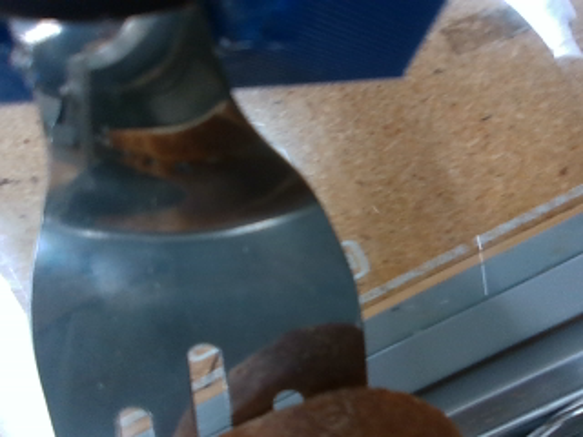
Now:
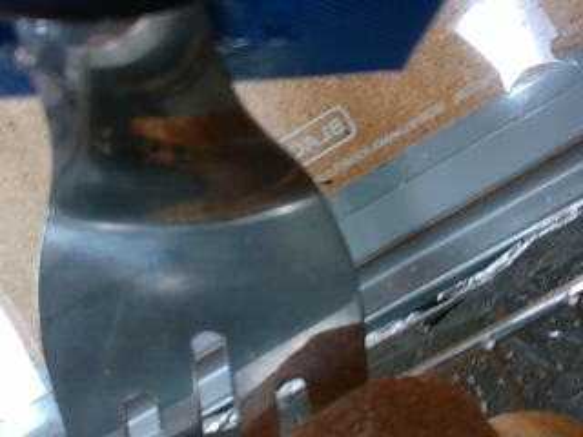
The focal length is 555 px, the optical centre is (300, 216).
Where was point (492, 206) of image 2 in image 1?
[516, 372]
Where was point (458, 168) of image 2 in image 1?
[479, 320]
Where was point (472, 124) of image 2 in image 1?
[497, 272]
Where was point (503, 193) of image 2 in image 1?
[529, 357]
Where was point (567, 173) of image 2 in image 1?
out of view
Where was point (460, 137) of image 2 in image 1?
[482, 285]
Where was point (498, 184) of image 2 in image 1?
[524, 343]
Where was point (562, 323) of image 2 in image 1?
out of view
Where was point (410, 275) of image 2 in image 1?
out of view
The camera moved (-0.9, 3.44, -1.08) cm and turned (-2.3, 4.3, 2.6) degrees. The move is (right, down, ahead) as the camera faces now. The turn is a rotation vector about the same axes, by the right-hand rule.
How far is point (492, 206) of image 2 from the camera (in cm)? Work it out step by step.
In image 1: (516, 372)
Lens distortion: small
Corrected for the turn = (516, 372) rotated by (2.3, -4.3, -2.6) degrees = (474, 336)
Parallax in y = 336 − 206 = 130 px
Pixels from centre = 336 − 216 = 120 px
Depth = (focal length × move down − pixels from centre × move ahead) / parallax = (555 × 3.44 − 120 × (-1.08)) / 130 = (1909.2 − (-129.6)) / 130 = 2038.8 / 130 = 15.7 cm
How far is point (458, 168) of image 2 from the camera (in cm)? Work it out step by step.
In image 1: (479, 320)
Lens distortion: small
Corrected for the turn = (479, 320) rotated by (2.3, -4.3, -2.6) degrees = (437, 288)
Parallax in y = 288 − 168 = 120 px
Pixels from centre = 288 − 216 = 72 px
Depth = (focal length × move down − pixels from centre × move ahead) / parallax = (555 × 3.44 − 72 × (-1.08)) / 120 = (1909.2 − (-77.76)) / 120 = 1986.96 / 120 = 16.6 cm
